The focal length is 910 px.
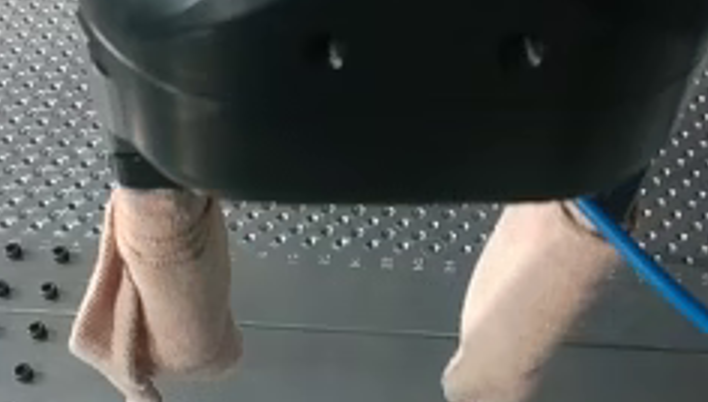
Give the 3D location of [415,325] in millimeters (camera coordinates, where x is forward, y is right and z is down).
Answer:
(546, 37, 75)

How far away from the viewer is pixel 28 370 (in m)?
0.506

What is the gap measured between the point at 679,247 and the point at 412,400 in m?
0.215

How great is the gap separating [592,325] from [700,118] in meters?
0.220

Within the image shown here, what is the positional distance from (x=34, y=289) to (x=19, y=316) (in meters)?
0.022

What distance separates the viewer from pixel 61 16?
74.4 centimetres

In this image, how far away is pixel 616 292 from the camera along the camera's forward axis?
572mm

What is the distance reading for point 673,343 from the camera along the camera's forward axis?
546 millimetres

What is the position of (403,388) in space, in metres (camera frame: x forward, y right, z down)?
(0.513, 0.028, 0.107)

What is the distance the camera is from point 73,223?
0.588m

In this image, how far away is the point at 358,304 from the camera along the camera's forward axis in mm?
554

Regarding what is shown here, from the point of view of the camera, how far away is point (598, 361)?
53.4 cm

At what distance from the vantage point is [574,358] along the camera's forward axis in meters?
0.536

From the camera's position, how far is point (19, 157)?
62.9 centimetres

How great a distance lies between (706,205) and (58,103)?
18.13 inches

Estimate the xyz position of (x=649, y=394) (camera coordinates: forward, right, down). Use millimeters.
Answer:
(520, 167, 110)
